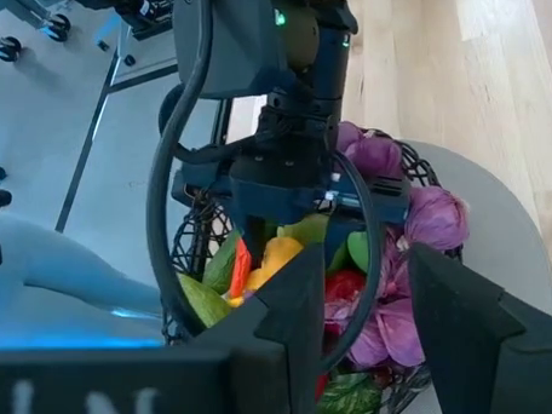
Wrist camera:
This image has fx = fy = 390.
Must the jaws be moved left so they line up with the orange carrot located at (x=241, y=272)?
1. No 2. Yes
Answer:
2
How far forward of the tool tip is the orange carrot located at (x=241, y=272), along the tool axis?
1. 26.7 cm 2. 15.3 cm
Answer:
1
